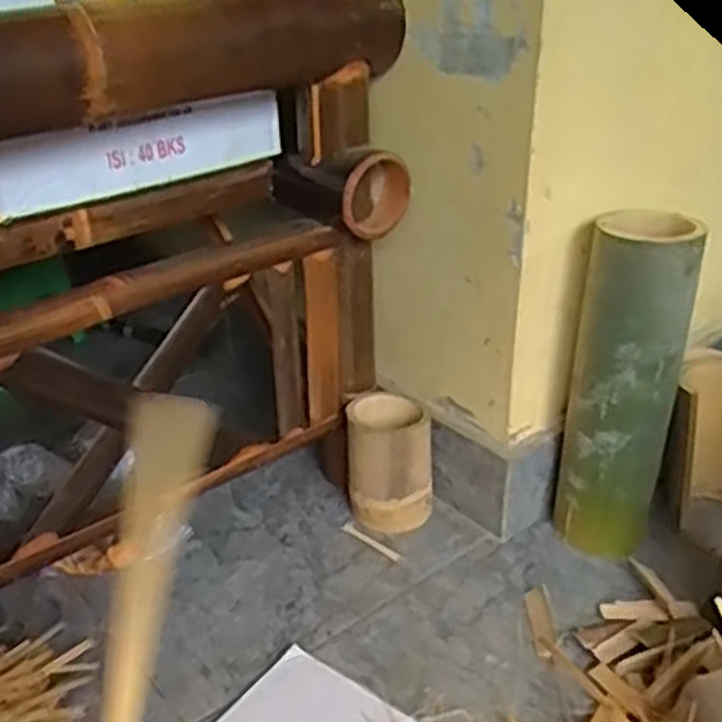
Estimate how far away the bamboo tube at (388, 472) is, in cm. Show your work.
Edge pixels: (387, 391), (392, 534)
True span ≈ 14.9 cm
Span in the image = √((392 - 387)² + (534 - 391)²) = 143 px
Focal length ≈ 850 px
Depth = focal length · true span / span in the image = 850 · 14.9 / 143 = 88.6 cm
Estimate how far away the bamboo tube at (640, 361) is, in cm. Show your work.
Edge pixels: (653, 210), (595, 555)
True span ≈ 33.0 cm
Span in the image = √((653 - 595)² + (555 - 210)²) = 350 px
Depth = focal length · true span / span in the image = 850 · 33.0 / 350 = 80.1 cm
